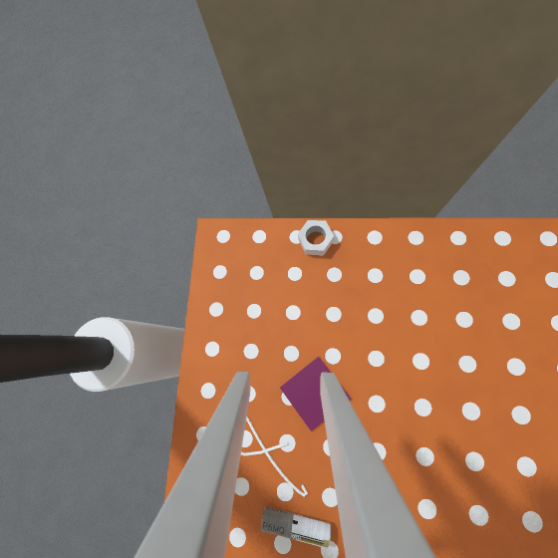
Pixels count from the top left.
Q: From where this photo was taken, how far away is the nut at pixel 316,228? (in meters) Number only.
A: 0.390
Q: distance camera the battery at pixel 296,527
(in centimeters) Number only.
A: 31.3
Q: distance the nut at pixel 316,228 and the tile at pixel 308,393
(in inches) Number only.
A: 7.8
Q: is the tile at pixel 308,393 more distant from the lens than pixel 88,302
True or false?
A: False.
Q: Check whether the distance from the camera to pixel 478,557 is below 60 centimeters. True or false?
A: True.
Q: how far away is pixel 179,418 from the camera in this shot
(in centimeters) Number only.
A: 37.1
